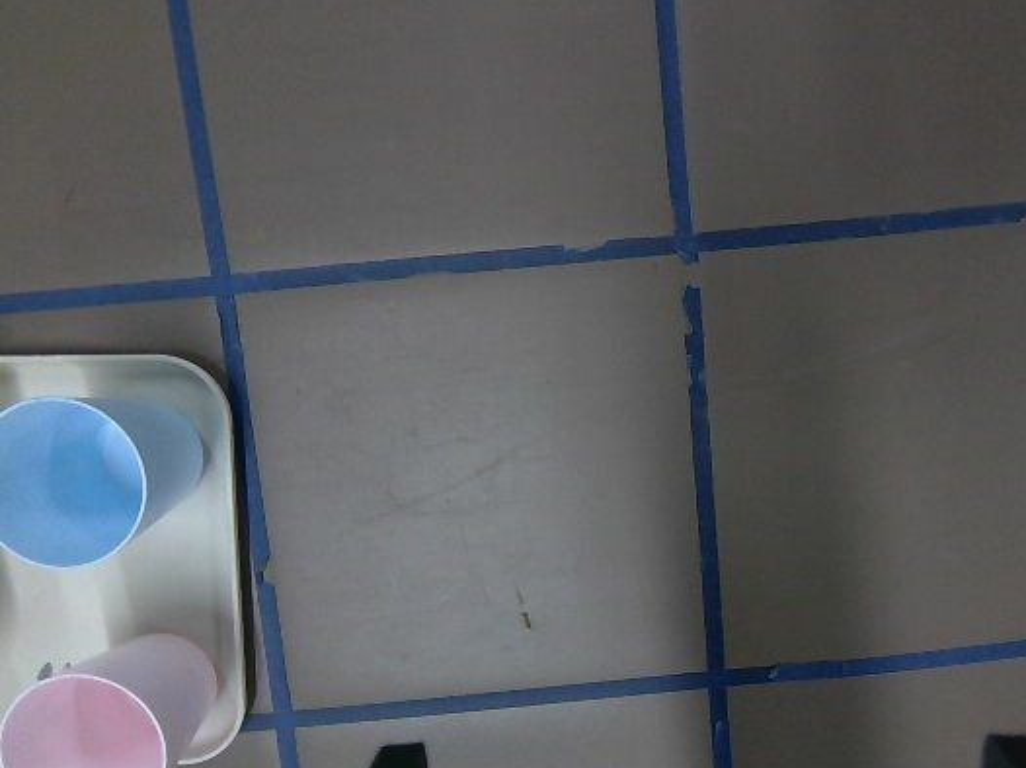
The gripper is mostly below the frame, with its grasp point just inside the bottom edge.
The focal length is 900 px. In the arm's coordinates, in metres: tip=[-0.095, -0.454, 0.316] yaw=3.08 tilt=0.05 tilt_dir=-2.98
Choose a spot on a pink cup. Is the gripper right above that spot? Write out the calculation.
Pink cup: at (92, 737)
Going straight down, the gripper lands at: (630, 477)
Gap right in the picture ≈ -0.287 m
Gap up in the picture ≈ -0.126 m
Picture right, in the arm's axes = (cos(yaw), sin(yaw)) = (cos(3.08), sin(3.08)) = (-0.998, 0.062)
Picture up, in the arm's axes = (-sin(yaw), cos(yaw)) = (-0.062, -0.998)
Move = gap right × picture right + gap up × picture up = -0.287 × (-0.998, 0.062) + (-0.126) × (-0.062, -0.998) = (0.294, 0.108) m
Goal = tip + move = (-0.095, -0.454) + (0.294, 0.108) = (0.199, -0.346) m
Distance to move = √(0.294² + 0.108²) = 0.313 m
Lined up (within 0.02 m)? 0.313 ≥ 0.02, so no
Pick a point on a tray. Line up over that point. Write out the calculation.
Tray: at (176, 581)
Going straight down, the gripper lands at: (630, 477)
Gap right in the picture ≈ -0.248 m
Gap up in the picture ≈ -0.050 m
Picture right, in the arm's axes = (cos(yaw), sin(yaw)) = (cos(3.08), sin(3.08)) = (-0.998, 0.062)
Picture up, in the arm's axes = (-sin(yaw), cos(yaw)) = (-0.062, -0.998)
Move = gap right × picture right + gap up × picture up = -0.248 × (-0.998, 0.062) + (-0.050) × (-0.062, -0.998) = (0.251, 0.035) m
Goal = tip + move = (-0.095, -0.454) + (0.251, 0.035) = (0.156, -0.419) m
Distance to move = √(0.251² + 0.035²) = 0.253 m
Lined up before the move (within 0.02 m)? 0.253 ≥ 0.02, so no
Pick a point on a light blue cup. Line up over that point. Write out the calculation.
Light blue cup: at (92, 468)
Going straight down, the gripper lands at: (630, 477)
Gap right in the picture ≈ -0.279 m
Gap up in the picture ≈ 0.016 m
Picture right, in the arm's axes = (cos(yaw), sin(yaw)) = (cos(3.08), sin(3.08)) = (-0.998, 0.062)
Picture up, in the arm's axes = (-sin(yaw), cos(yaw)) = (-0.062, -0.998)
Move = gap right × picture right + gap up × picture up = -0.279 × (-0.998, 0.062) + 0.016 × (-0.062, -0.998) = (0.277, -0.033) m
Goal = tip + move = (-0.095, -0.454) + (0.277, -0.033) = (0.182, -0.487) m
Distance to move = √(0.277² + (-0.033)²) = 0.279 m
Lined up before the move (within 0.02 m)? 0.279 ≥ 0.02, so no
